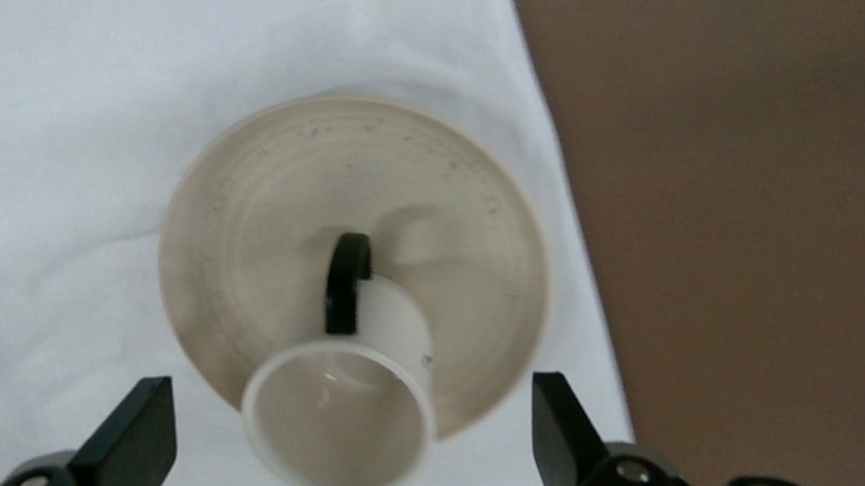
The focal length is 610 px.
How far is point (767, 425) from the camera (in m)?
0.370
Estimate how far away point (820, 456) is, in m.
0.372
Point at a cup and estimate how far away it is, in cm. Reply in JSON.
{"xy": [336, 408], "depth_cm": 36.3}
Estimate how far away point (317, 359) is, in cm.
37.1
